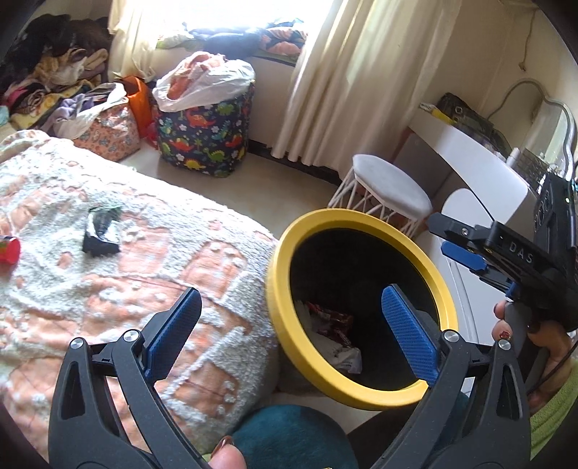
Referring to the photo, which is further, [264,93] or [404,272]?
[264,93]

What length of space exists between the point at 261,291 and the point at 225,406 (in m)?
0.127

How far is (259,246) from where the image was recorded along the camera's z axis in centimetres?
27.3

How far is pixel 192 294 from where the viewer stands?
0.096 m

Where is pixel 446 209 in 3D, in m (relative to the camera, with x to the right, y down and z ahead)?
(0.535, -0.068, 0.616)

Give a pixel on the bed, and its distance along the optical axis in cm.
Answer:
(119, 274), 16.6 cm

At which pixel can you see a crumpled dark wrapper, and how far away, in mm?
[101,231], 173 mm

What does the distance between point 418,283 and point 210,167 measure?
1053mm

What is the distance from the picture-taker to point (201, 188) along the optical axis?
1.033 meters

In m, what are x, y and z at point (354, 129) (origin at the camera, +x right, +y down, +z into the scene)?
(0.364, -0.555, 1.104)

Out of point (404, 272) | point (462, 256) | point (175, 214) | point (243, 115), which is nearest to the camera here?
point (462, 256)

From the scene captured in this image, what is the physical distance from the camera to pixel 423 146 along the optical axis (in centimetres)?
107.8

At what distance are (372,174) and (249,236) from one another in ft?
1.870

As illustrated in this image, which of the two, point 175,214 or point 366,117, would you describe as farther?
point 366,117

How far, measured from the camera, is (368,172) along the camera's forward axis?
0.700 m

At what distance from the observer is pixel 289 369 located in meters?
0.227

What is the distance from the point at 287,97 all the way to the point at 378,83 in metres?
0.497

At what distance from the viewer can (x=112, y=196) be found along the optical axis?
21.7cm

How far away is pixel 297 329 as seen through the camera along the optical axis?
169mm
